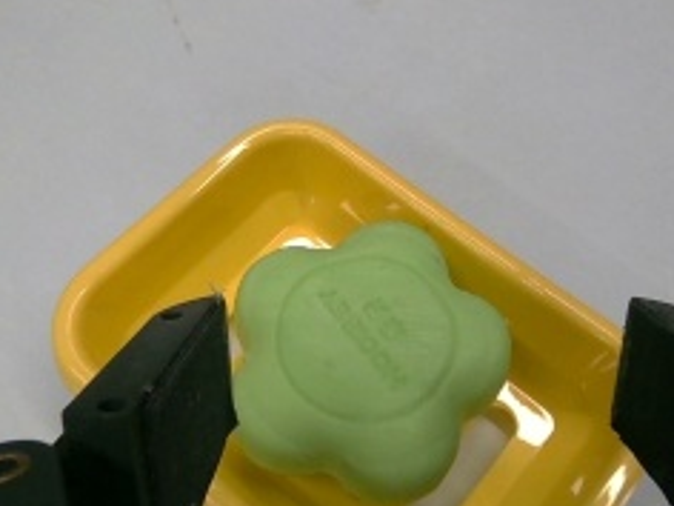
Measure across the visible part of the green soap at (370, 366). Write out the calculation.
Real span ≈ 6.3 cm
Opposite edges: (366, 501), (376, 223)
Span in the image = sqrt((376 - 366)^2 + (501 - 223)^2) = 278 px
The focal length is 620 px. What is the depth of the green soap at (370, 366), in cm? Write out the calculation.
Depth = focal length * real span / span in the image = 620 * 6.3 / 278 = 14.1 cm
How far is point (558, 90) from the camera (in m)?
0.223
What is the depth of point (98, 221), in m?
0.195
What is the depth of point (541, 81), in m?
0.225
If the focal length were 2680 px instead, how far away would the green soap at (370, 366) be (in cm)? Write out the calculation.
Depth = focal length * real span / span in the image = 2680 * 6.3 / 278 = 60.7 cm
